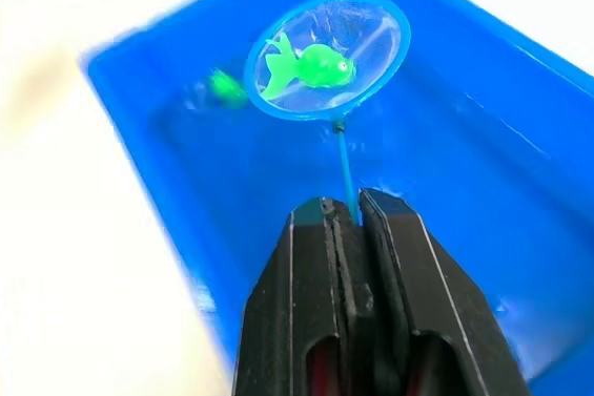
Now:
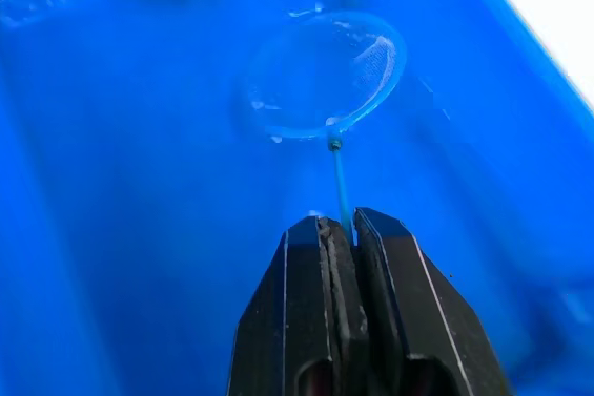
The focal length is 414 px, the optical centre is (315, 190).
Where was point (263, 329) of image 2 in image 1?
on the gripper
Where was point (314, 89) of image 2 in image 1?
[380, 143]
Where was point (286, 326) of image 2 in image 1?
on the gripper
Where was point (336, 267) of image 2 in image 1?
on the gripper
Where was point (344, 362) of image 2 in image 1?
on the gripper
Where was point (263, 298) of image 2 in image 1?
on the gripper
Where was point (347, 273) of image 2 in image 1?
on the gripper
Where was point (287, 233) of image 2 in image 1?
on the gripper
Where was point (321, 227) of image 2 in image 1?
on the gripper
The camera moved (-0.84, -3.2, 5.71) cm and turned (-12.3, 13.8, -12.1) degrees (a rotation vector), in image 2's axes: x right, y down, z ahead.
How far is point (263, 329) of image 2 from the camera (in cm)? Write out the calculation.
Match in image 1: it moves with the camera, so can't triangulate
Estimated depth ≈ 6.0 cm
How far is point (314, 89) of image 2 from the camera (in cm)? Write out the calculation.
Match in image 1: (380, 143)
Lens distortion: small
Without the rotation = (380, 143) rotated by (12.3, -13.8, 12.1) degrees = (299, 55)
Disparity in y = 55 - 89 = -34 px
Pixels from centre = 55 - 190 = -135 px
Depth = (focal length × move down - pixels from centre × move ahead) / disparity = (414 × (-3.2) - (-135) × 5.71) / (-34) = (-1324.8 - (-770.85)) / (-34) = -553.95 / (-34) = 16.3 cm
